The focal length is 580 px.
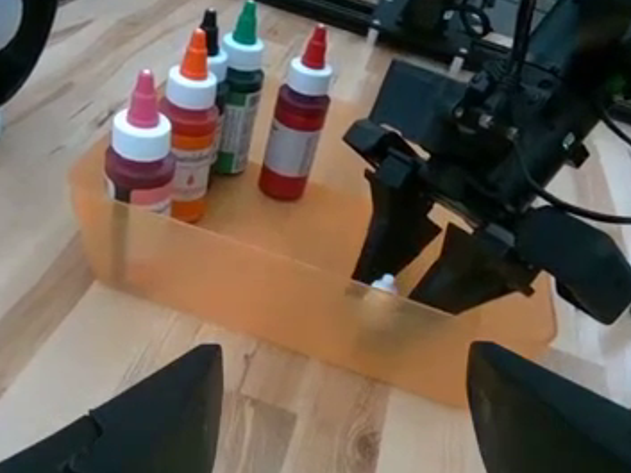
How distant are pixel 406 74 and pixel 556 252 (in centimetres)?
10.7

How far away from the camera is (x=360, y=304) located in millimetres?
281

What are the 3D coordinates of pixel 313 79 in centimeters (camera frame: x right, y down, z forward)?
(-0.2, -9.6, 36.2)

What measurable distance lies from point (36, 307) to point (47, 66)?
0.278m

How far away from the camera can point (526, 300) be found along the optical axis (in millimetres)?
313

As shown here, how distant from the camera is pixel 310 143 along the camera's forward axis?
1.277 feet

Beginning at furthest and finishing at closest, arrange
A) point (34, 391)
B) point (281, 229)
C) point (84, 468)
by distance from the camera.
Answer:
point (281, 229) > point (34, 391) > point (84, 468)

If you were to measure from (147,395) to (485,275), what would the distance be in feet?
0.795

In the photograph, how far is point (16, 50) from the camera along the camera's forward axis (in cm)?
35.9

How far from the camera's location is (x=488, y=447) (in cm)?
9.4

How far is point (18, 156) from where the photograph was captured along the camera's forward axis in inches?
15.25

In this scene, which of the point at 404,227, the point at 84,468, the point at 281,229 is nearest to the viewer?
the point at 84,468

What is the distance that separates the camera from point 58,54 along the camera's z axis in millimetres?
510

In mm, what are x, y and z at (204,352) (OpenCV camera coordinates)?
(-19, 20, 100)

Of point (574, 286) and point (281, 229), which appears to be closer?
point (574, 286)

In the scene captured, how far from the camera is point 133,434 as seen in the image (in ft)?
0.222

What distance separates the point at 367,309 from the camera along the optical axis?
0.283 meters

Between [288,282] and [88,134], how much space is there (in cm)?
23.3

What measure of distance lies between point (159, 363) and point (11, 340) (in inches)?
2.86

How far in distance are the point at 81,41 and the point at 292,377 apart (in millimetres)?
403

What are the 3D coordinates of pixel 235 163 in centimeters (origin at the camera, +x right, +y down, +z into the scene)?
(-5.8, -5.2, 41.6)

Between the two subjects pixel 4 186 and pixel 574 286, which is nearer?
pixel 574 286
